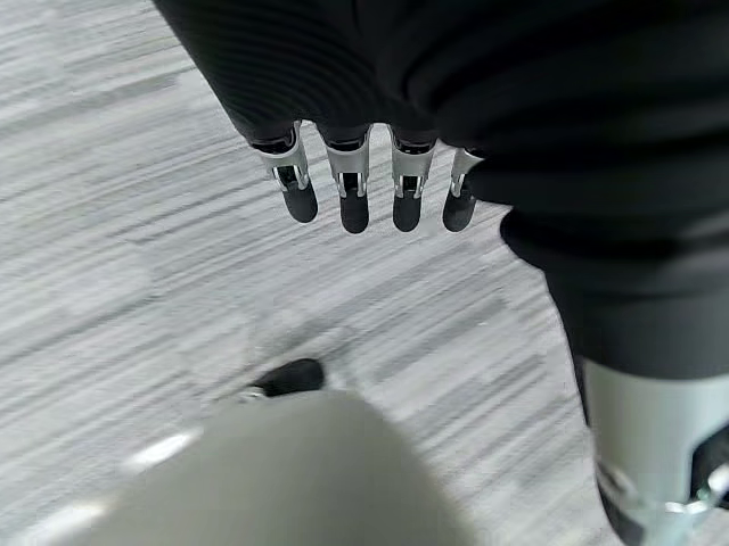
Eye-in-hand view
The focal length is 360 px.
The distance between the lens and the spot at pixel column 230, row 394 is 19.7 inches.
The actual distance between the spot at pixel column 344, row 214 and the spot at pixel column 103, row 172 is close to 20.7 inches.
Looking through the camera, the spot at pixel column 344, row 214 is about 7.7 inches away.
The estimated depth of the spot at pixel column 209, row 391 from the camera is 19.6 inches.
